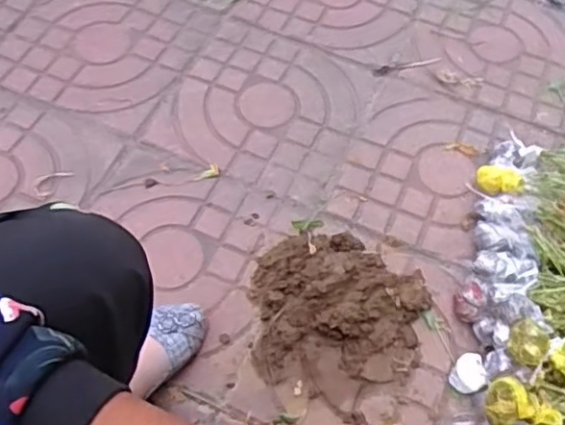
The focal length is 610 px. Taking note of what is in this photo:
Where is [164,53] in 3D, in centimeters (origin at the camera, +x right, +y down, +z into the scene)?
(-19.6, -26.5, 102.9)

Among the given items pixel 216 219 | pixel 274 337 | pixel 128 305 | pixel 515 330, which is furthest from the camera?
pixel 216 219

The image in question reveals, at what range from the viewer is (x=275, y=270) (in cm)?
83.5

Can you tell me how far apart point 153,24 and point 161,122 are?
0.210m

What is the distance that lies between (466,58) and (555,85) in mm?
159

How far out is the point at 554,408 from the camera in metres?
0.693

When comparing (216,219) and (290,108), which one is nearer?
(216,219)

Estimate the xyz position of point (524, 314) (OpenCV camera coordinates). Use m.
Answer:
(0.286, 0.121, 0.716)

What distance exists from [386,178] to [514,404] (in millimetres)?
381

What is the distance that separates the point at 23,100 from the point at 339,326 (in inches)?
23.64

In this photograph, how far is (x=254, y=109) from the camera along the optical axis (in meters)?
0.984

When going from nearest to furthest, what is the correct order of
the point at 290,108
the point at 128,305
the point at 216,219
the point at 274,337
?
the point at 128,305 < the point at 274,337 < the point at 216,219 < the point at 290,108

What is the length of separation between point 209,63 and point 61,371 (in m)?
0.785

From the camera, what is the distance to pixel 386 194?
914 millimetres

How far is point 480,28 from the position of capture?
109.4 centimetres

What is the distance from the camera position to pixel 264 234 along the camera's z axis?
879 millimetres

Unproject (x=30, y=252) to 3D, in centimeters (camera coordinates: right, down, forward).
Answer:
(-15.1, 2.4, 37.9)

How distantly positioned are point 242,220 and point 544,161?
45.5cm

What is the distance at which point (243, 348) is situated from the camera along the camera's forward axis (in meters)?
0.799

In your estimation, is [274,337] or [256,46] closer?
[274,337]

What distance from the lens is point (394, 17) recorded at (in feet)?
3.623

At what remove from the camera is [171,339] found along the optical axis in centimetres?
75.4
